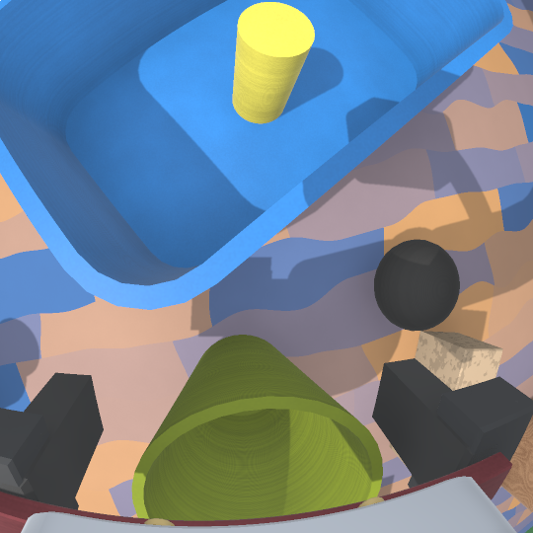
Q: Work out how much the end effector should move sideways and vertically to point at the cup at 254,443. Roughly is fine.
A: Right by 10 mm, then down by 46 mm.
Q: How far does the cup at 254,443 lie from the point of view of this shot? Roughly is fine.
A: 129 mm.
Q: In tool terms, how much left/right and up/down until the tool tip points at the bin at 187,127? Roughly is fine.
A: Left by 20 mm, then up by 94 mm.
